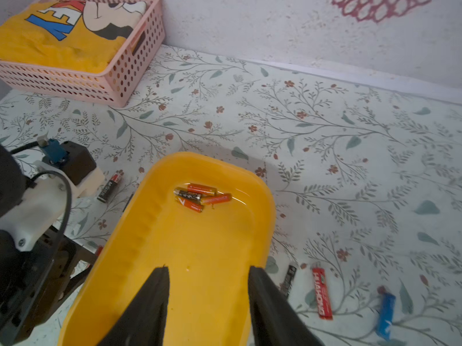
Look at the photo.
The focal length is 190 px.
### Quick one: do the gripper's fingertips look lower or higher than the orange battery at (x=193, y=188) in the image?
lower

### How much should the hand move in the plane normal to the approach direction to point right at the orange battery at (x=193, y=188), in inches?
left: 0.9 in and down: 2.6 in

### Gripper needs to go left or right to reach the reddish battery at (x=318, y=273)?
right

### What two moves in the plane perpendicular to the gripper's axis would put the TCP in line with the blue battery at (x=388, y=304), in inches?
right: 7.7 in and down: 5.1 in

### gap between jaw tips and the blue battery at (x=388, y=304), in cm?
approx. 24.5 cm

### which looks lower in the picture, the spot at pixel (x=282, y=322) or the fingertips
the spot at pixel (x=282, y=322)

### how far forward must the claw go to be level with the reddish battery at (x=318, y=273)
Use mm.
approx. 92 mm

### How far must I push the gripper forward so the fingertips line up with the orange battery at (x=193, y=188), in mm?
approx. 189 mm

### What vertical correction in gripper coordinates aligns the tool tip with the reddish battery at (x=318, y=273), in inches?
down: 4.6 in

